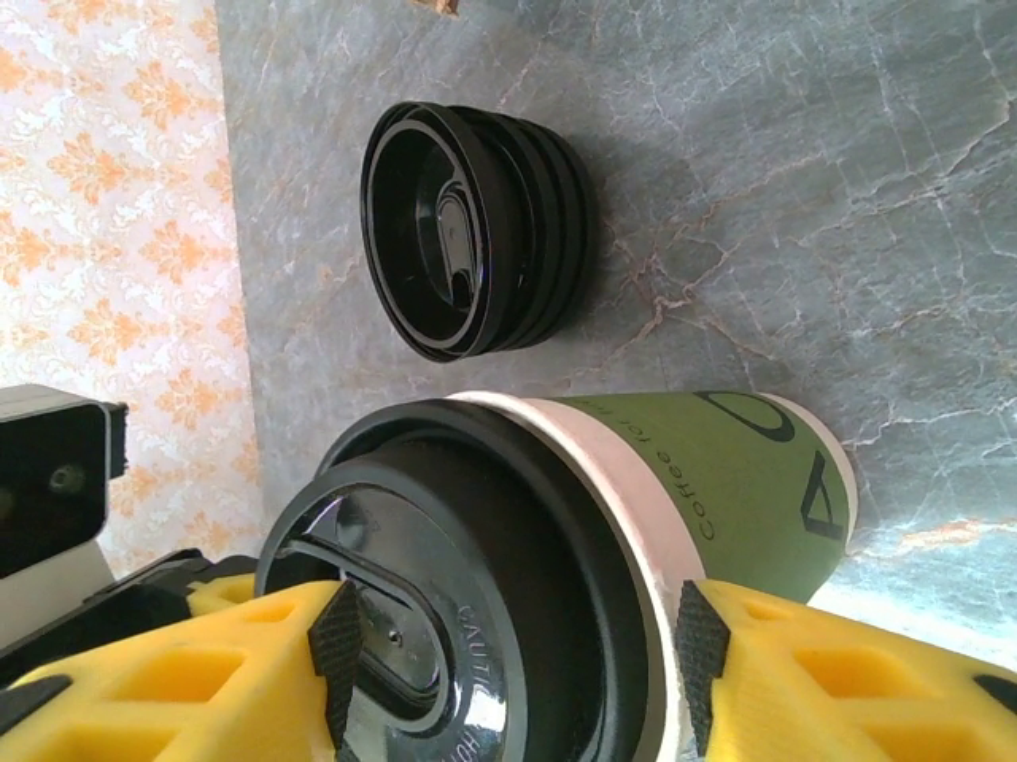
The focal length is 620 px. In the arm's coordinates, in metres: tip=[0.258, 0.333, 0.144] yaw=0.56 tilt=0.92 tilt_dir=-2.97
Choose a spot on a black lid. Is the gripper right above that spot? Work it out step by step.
Black lid: at (477, 602)
Where the gripper would land: (539, 600)
Error right in the image ≈ -0.009 m
Error up in the image ≈ -0.003 m
Image right, in the arm's axes = (cos(yaw), sin(yaw)) = (cos(0.56), sin(0.56)) = (0.847, 0.531)
Image up, in the arm's axes = (-sin(yaw), cos(yaw)) = (-0.531, 0.847)
Move = error right × image right + error up × image up = -0.009 × (0.847, 0.531) + (-0.003) × (-0.531, 0.847) = (-0.006, -0.007) m
Goal = tip + move = (0.258, 0.333) + (-0.006, -0.007) = (0.252, 0.326) m
Length of the move = √((-0.006)² + (-0.007)²) = 0.009 m
Lined up (within 0.02 m)? 0.009 < 0.02, so yes
